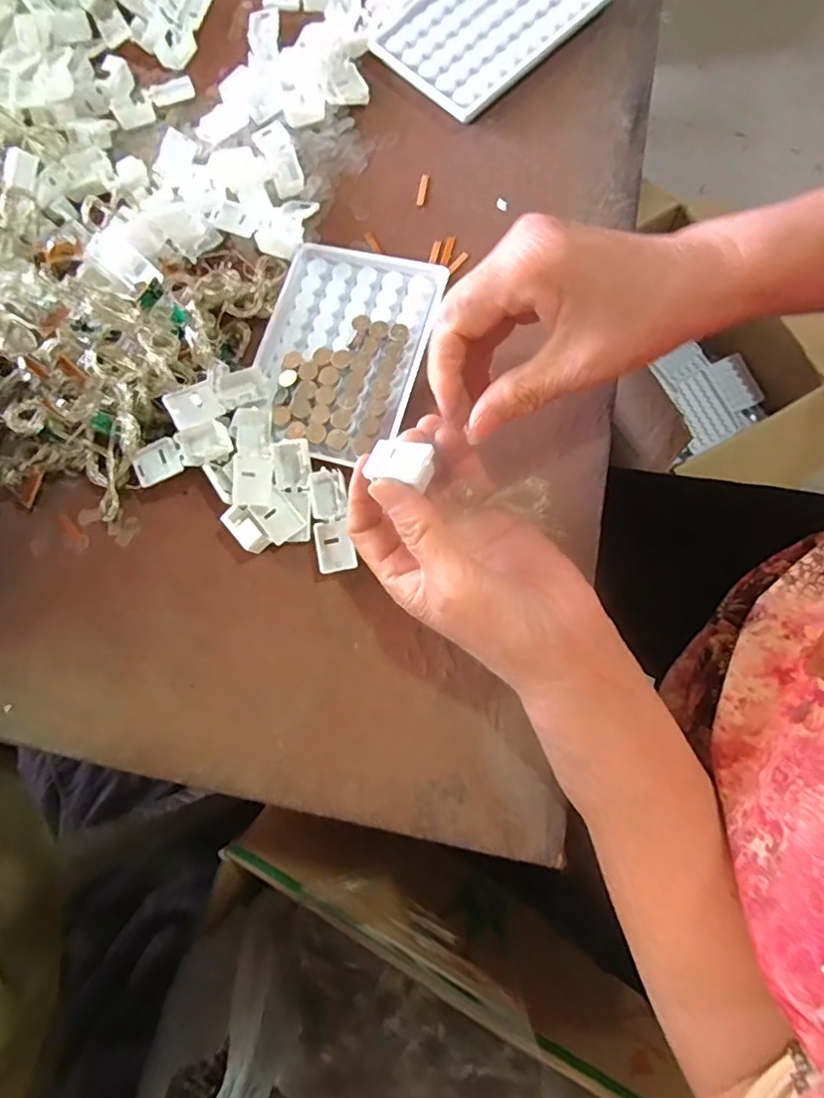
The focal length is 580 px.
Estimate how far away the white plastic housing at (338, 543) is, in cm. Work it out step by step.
Edges: (329, 520), (340, 573)
Physical size ≈ 2.8 cm
Size in pixels = √((340 - 329)² + (573 - 520)²) = 54 px
Depth = focal length · physical size / size in pixels = 580 · 2.8 / 54 = 30.1 cm
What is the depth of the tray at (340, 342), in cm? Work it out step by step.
Edges: (378, 254), (311, 456)
Physical size ≈ 12.2 cm
Size in pixels = √((378 - 311)² + (456 - 254)²) = 213 px
Depth = focal length · physical size / size in pixels = 580 · 12.2 / 213 = 33.2 cm
